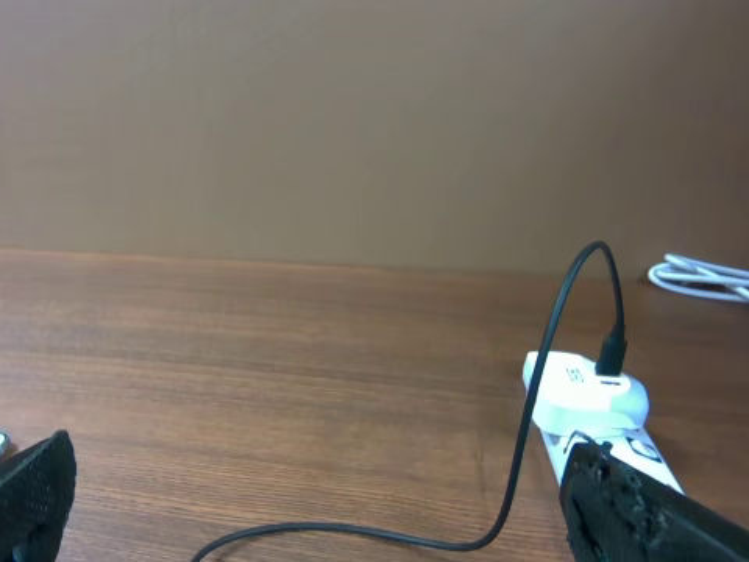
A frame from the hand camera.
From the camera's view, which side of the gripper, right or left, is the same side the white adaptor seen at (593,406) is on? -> right
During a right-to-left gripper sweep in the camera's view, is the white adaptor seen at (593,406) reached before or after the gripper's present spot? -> before
